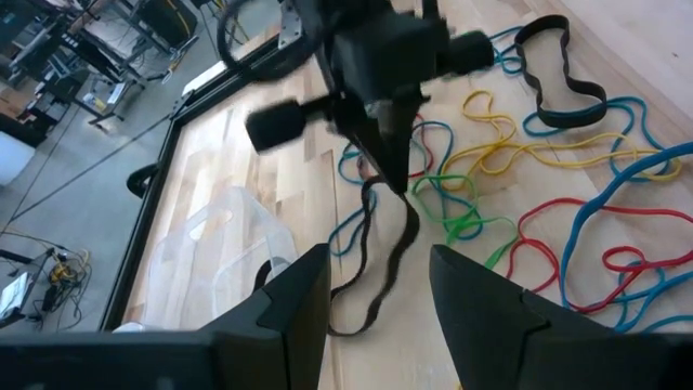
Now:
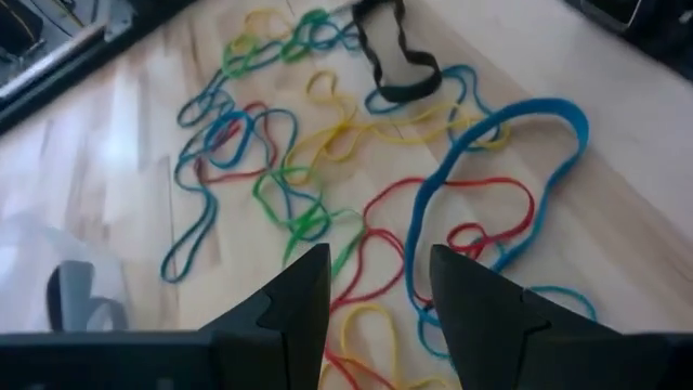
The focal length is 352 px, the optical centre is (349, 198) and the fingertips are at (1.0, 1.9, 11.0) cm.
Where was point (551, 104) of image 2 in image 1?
out of view
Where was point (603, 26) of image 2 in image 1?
out of view
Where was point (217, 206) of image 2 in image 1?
[377, 199]
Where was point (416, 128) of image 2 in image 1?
[574, 153]
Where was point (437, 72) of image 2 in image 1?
[604, 103]
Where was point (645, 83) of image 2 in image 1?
out of view
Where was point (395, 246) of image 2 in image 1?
[547, 255]
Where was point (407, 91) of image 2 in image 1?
[569, 119]
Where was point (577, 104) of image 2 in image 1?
out of view
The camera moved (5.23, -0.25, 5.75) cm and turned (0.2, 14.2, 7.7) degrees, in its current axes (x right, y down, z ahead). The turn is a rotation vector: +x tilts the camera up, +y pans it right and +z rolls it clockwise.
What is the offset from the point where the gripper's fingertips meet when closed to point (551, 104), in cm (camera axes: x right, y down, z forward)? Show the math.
Same point in image 1: out of view, so can't triangulate
Depth ≈ 20.8 cm
Right of the camera ≈ 12.1 cm
Down from the camera ≈ -5.6 cm
From the fingertips = (right, down, depth) - fingertips = (12.1, -5.6, 20.8) - (1.0, 1.9, 11.0) = (11.1, -7.5, 9.8) cm
Would the fingertips close on that exact spot? no
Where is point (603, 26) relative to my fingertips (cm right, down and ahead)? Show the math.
Same point in image 1: out of view, so can't triangulate
Depth ≈ 23.2 cm
Right of the camera ≈ 17.0 cm
Down from the camera ≈ -11.5 cm
From the fingertips = (right, down, depth) - fingertips = (17.0, -11.5, 23.2) - (1.0, 1.9, 11.0) = (16.0, -13.4, 12.2) cm
Would the fingertips close on that exact spot? no
